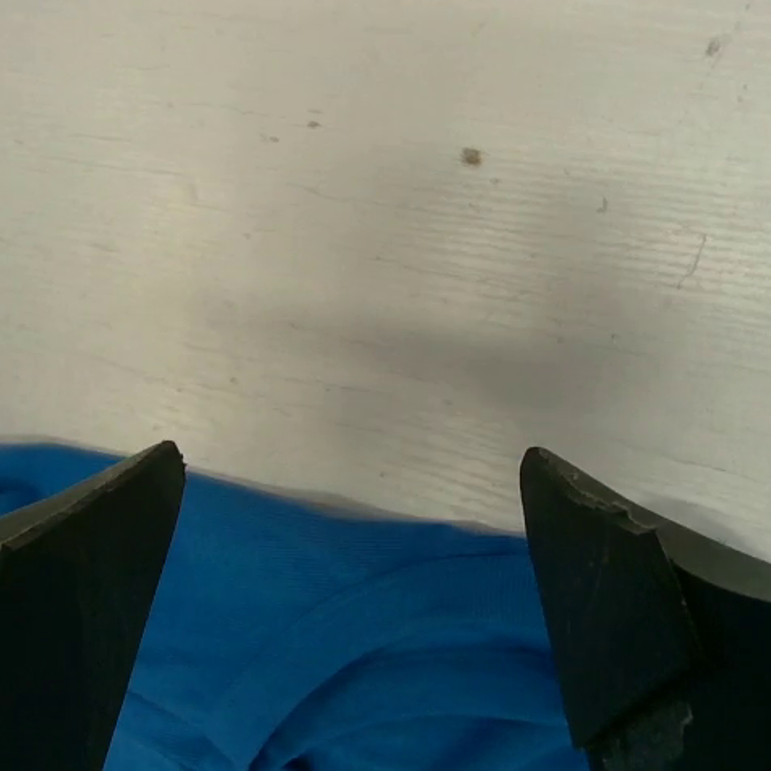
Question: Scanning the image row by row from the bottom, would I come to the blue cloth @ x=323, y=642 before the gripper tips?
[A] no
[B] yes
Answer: [B]

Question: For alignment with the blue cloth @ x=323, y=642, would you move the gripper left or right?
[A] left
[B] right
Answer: [A]

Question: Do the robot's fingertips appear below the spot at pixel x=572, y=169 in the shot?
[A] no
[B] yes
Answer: [B]

